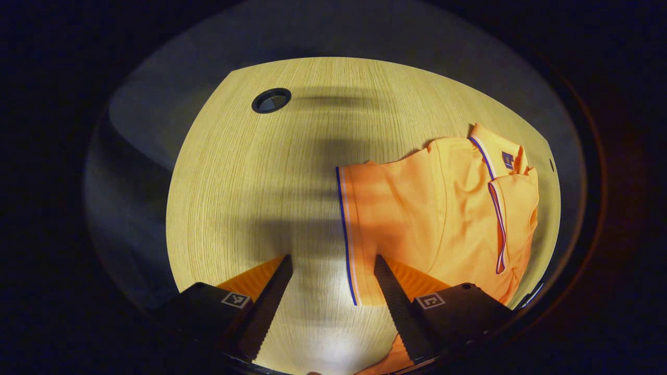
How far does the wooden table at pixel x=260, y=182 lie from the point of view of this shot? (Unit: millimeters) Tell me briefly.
Looks like 164 mm.
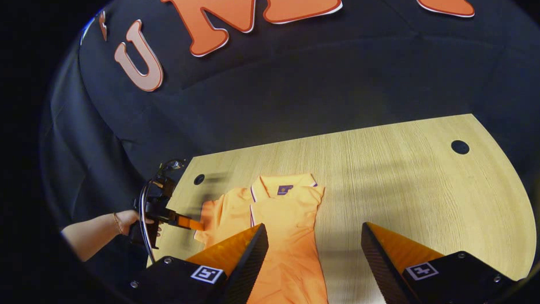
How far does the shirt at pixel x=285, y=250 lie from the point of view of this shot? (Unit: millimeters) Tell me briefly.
Looks like 318 mm.
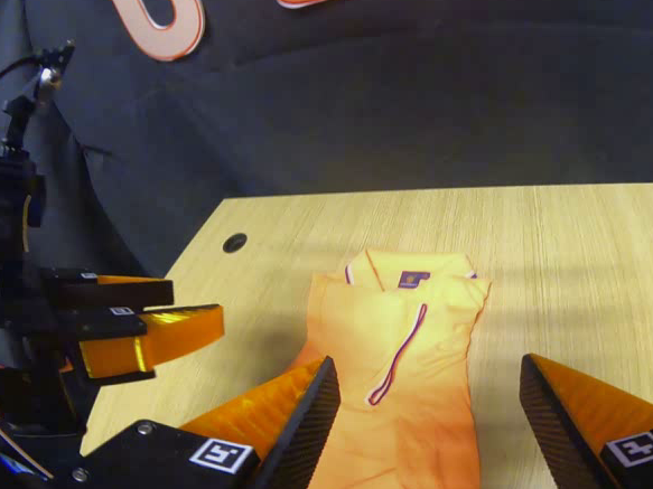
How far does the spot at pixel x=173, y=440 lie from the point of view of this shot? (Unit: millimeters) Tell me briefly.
Looks like 81 mm.
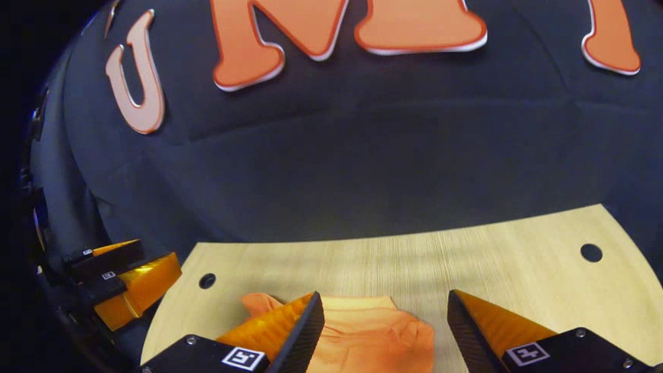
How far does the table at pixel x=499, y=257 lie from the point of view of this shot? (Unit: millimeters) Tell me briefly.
Looks like 339 mm.
